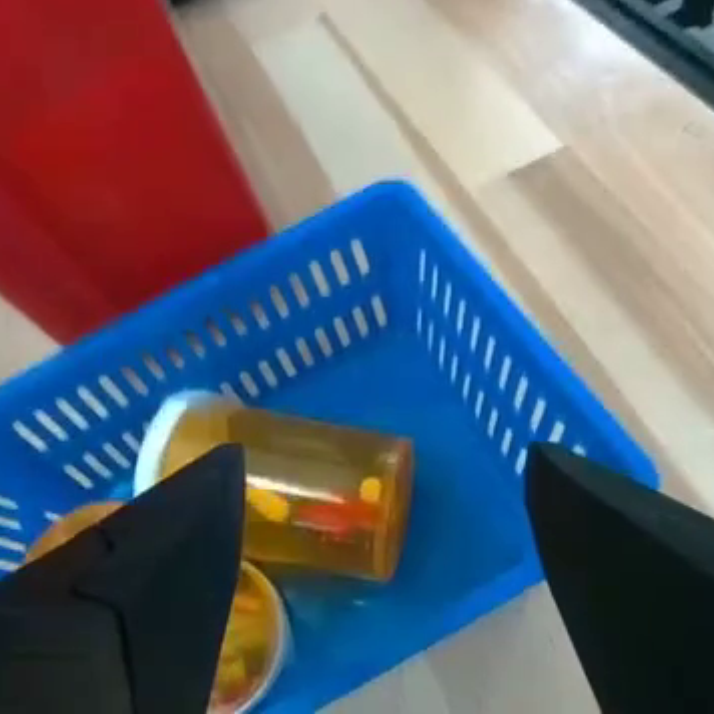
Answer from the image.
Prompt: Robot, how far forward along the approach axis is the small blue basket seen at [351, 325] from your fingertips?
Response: ~0.109 meters

